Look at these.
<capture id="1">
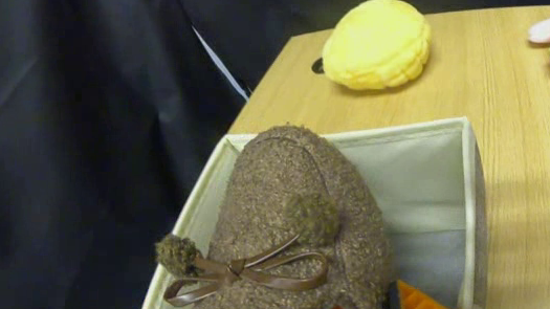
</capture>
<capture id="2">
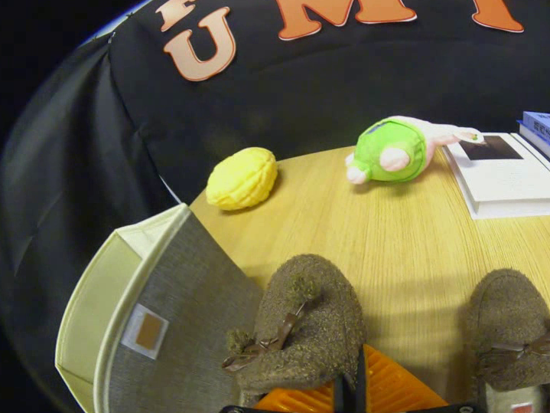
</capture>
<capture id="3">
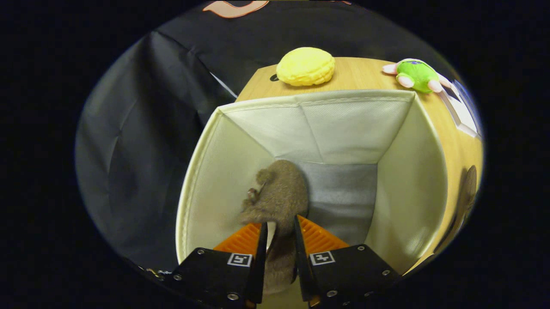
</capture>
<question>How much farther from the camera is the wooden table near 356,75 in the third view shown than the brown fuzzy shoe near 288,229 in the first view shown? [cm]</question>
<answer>15cm</answer>
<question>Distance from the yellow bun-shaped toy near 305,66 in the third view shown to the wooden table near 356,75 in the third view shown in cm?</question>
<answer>17cm</answer>
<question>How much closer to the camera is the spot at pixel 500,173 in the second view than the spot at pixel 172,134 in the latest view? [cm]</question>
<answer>28cm</answer>
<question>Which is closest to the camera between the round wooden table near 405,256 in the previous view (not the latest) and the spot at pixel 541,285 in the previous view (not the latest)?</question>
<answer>the spot at pixel 541,285 in the previous view (not the latest)</answer>
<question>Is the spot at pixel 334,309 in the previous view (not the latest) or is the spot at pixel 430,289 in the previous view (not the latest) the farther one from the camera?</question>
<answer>the spot at pixel 430,289 in the previous view (not the latest)</answer>
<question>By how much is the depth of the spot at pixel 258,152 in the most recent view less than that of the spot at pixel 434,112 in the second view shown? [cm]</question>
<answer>30cm</answer>
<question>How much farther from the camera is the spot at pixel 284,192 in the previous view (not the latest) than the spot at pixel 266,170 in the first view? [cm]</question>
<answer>38cm</answer>
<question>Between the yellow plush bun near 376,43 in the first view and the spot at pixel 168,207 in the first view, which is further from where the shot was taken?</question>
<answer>the spot at pixel 168,207 in the first view</answer>
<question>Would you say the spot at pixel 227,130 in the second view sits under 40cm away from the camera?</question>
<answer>no</answer>
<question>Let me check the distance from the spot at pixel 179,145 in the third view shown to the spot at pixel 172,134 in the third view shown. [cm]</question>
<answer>7cm</answer>
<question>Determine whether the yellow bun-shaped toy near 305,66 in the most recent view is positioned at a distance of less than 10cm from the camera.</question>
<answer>no</answer>
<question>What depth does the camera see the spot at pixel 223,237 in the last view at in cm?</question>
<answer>14cm</answer>
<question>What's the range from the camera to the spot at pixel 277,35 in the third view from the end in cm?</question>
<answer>87cm</answer>
